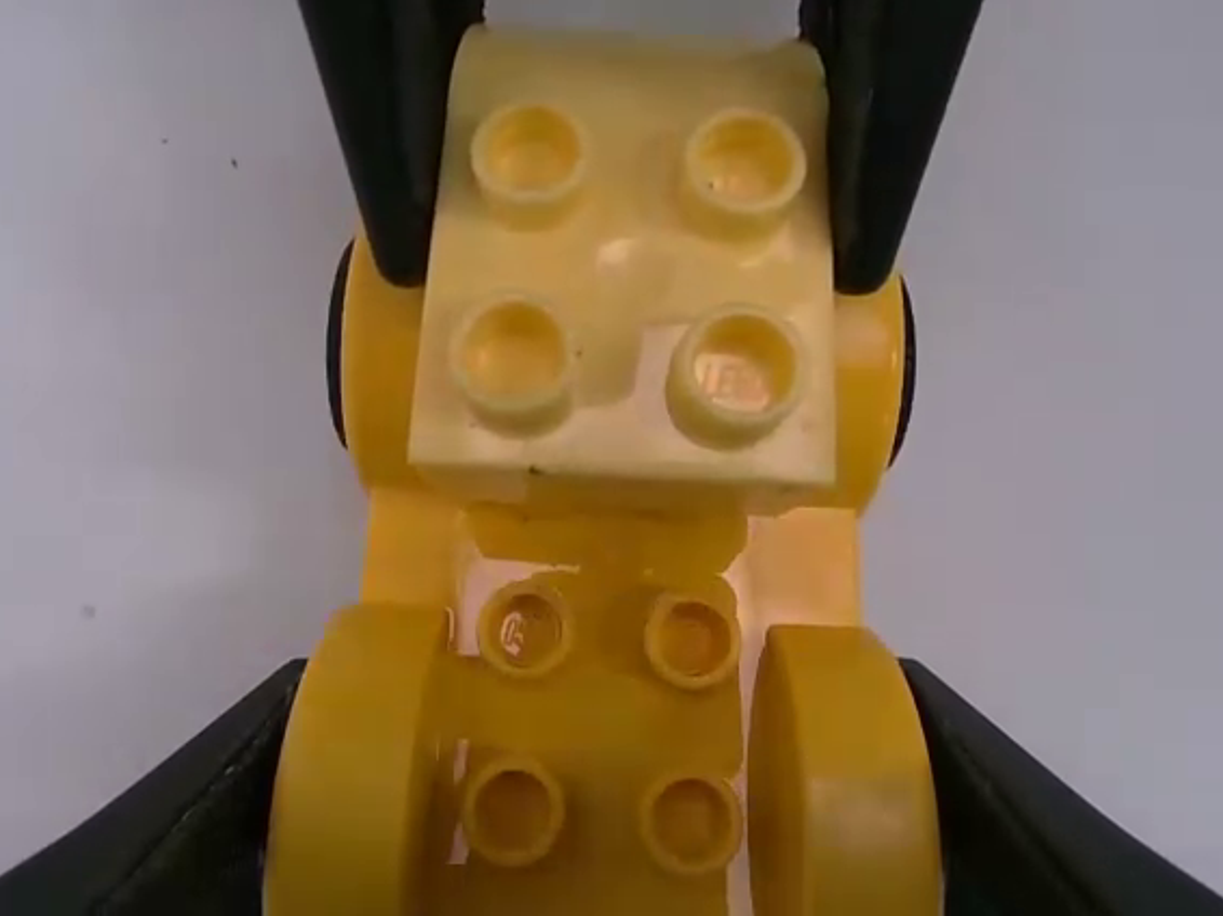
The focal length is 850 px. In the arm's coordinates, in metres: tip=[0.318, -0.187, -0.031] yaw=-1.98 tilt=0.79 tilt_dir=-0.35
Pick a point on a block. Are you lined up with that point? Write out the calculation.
Block: at (625, 348)
Spot straight below the gripper: (592, 710)
Error right in the picture ≈ 0.005 m
Error up in the picture ≈ 0.026 m
Picture right, in the arm's axes = (cos(yaw), sin(yaw)) = (cos(-1.98), sin(-1.98)) = (-0.398, -0.917)
Picture up, in the arm's axes = (-sin(yaw), cos(yaw)) = (0.917, -0.398)
Move = error right * picture right + error up * picture up = 0.005 * (-0.398, -0.917) + 0.026 * (0.917, -0.398) = (0.022, -0.015) m
Target = tip + move = (0.318, -0.187) + (0.022, -0.015) = (0.340, -0.202) m
Length of the move = sqrt(0.022^2 + (-0.015)^2) = 0.027 m
Lined up (within 0.02 m)? 0.027 >= 0.02, so no
